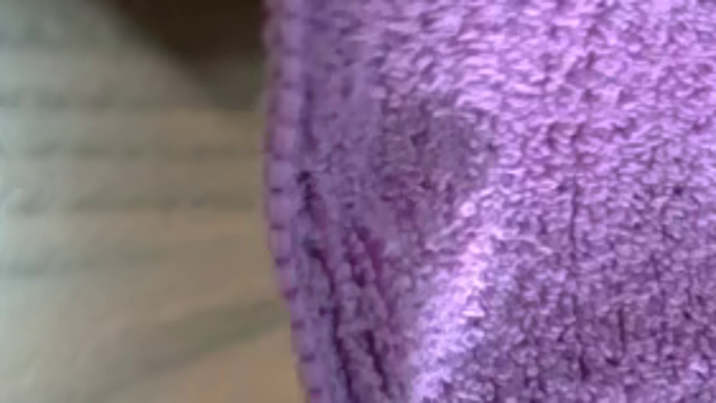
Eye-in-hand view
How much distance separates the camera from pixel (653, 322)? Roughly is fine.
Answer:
The camera is 14 centimetres from pixel (653, 322).
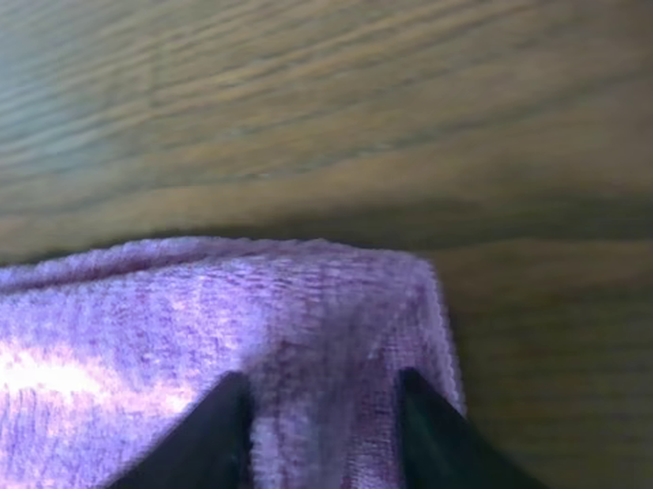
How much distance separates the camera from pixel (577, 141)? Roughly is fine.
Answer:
The camera is 11 centimetres from pixel (577, 141).
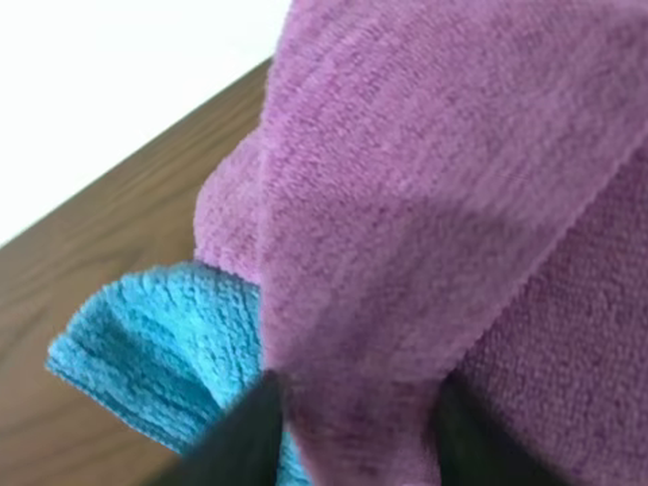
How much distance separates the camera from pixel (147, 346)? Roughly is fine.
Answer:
The camera is 15 centimetres from pixel (147, 346).
